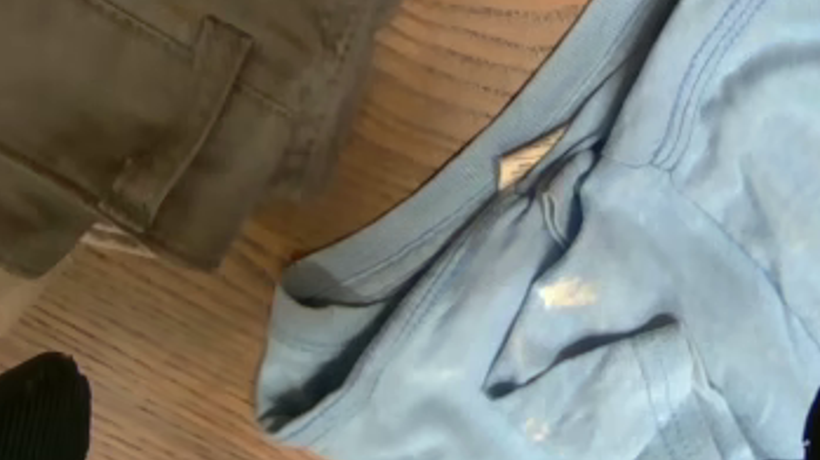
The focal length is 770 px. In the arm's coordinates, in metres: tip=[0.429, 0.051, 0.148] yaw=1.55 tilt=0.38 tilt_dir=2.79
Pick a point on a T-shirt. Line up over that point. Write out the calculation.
T-shirt: at (771, 217)
Where the gripper would land: (389, 184)
Offset right in the picture: about 0.125 m
Offset up in the picture: about -0.009 m
Picture right, in the arm's axes = (cos(yaw), sin(yaw)) = (cos(1.55), sin(1.55)) = (0.021, 1.000)
Picture up, in the arm's axes = (-sin(yaw), cos(yaw)) = (-1.000, 0.021)
Move = offset right * picture right + offset up * picture up = 0.125 * (0.021, 1.000) + (-0.009) * (-1.000, 0.021) = (0.012, 0.125) m
Target = tip + move = (0.429, 0.051) + (0.012, 0.125) = (0.441, 0.176) m
Distance to move = sqrt(0.012^2 + 0.125^2) = 0.126 m
Lined up before moving (within 0.02 m)? 0.126 >= 0.02, so no
